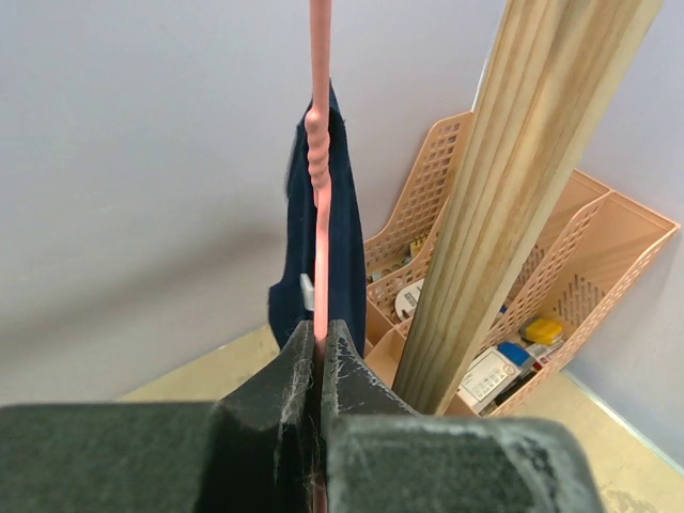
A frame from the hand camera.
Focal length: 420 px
- Which is farther away in this picture, pixel (288,382) or pixel (273,86)?
- pixel (273,86)
- Determine whether pixel (76,348) or pixel (6,124) is closer to the camera.
- pixel (6,124)
- Check: pixel (535,20) nearer than 0.09 metres to camera? Reply YES or NO.
- NO
- Guess how far pixel (216,389) is from the lens.
- 0.583 metres
- Distance between pixel (76,348) and pixel (273,86) please
- 0.379 metres
- Report the depth value at pixel (473,157).
- 0.195 metres
